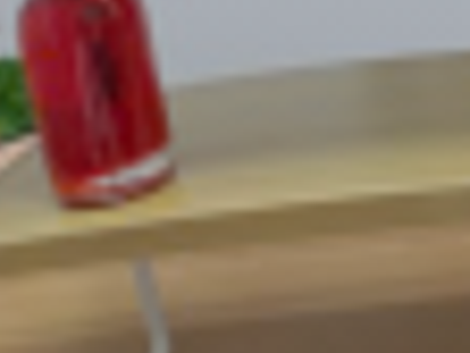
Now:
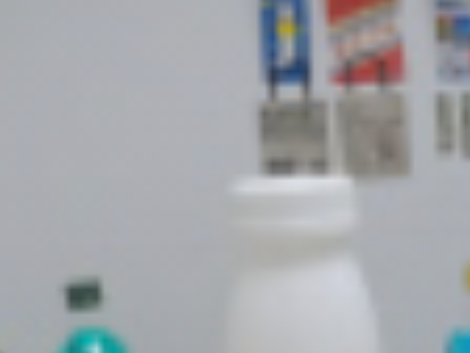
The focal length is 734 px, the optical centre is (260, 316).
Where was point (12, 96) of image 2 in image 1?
out of view
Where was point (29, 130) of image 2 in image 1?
out of view
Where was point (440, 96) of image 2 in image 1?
out of view
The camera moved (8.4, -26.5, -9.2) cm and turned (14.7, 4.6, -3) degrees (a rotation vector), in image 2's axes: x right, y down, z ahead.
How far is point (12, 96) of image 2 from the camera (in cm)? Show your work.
Match in image 1: out of view, so can't triangulate
Estimated depth: about 198.5 cm
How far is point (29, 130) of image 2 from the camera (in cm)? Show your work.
Match in image 1: out of view, so can't triangulate
Estimated depth: about 200.6 cm
